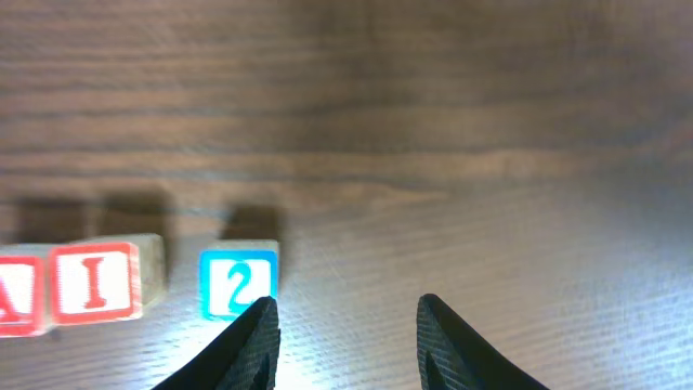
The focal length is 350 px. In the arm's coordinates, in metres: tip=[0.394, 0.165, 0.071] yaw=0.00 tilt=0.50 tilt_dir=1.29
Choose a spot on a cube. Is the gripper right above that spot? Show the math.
Cube: at (25, 314)
Where the gripper would land: (319, 271)
Gap right in the picture ≈ -0.110 m
Gap up in the picture ≈ -0.008 m
Picture right, in the arm's axes = (cos(yaw), sin(yaw)) = (cos(0.00), sin(0.00)) = (1.000, 0.000)
Picture up, in the arm's axes = (-sin(yaw), cos(yaw)) = (0.000, 1.000)
Move = gap right × picture right + gap up × picture up = -0.110 × (1.000, 0.000) + (-0.008) × (0.000, 1.000) = (-0.110, -0.008) m
New position = tip + move = (0.394, 0.165) + (-0.110, -0.008) = (0.284, 0.157) m
Length of the move = √((-0.110)² + (-0.008)²) = 0.110 m
Lined up (within 0.02 m)? 0.110 ≥ 0.02, so no
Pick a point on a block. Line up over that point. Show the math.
Block: at (239, 263)
Where the gripper would land: (319, 271)
Gap right in the picture ≈ -0.034 m
Gap up in the picture ≈ 0.009 m
Picture right, in the arm's axes = (cos(yaw), sin(yaw)) = (cos(0.00), sin(0.00)) = (1.000, 0.000)
Picture up, in the arm's axes = (-sin(yaw), cos(yaw)) = (0.000, 1.000)
Move = gap right × picture right + gap up × picture up = -0.034 × (1.000, 0.000) + 0.009 × (0.000, 1.000) = (-0.034, 0.009) m
New position = tip + move = (0.394, 0.165) + (-0.034, 0.009) = (0.360, 0.174) m
Length of the move = √((-0.034)² + 0.009²) = 0.035 m
Lined up before moving (within 0.02 m)? 0.035 ≥ 0.02, so no
